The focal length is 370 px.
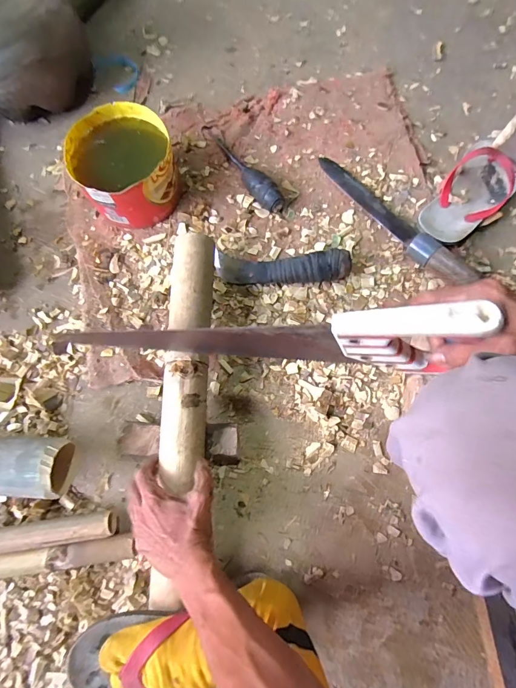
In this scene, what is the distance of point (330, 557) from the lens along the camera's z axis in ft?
1.55

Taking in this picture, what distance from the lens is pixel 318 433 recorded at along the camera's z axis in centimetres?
51.1

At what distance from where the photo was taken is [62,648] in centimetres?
44.3

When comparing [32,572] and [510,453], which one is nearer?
[510,453]

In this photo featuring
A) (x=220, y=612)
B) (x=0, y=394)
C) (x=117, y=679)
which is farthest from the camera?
(x=0, y=394)

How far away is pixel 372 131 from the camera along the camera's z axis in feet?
2.01

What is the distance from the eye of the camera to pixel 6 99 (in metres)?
0.59

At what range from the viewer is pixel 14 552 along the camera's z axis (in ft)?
1.45

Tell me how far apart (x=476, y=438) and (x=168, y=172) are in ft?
1.73

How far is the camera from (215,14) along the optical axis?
2.329ft

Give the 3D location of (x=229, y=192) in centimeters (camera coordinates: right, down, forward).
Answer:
(-4.7, -24.8, 60.5)

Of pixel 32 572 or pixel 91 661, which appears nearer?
pixel 91 661

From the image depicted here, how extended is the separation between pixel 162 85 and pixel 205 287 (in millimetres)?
440

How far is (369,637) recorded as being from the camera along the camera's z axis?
0.45 metres

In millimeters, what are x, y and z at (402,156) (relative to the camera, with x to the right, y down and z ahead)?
(234, -303, 600)

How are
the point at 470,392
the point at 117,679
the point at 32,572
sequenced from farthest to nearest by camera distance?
the point at 32,572
the point at 117,679
the point at 470,392

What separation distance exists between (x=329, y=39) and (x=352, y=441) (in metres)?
0.70

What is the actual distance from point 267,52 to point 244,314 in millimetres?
511

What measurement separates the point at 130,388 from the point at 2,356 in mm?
188

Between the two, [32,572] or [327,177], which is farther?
[327,177]

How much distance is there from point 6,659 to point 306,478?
1.357 feet

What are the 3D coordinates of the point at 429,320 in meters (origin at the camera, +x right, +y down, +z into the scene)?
(0.134, -0.019, 0.290)

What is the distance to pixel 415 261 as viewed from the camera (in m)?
0.55
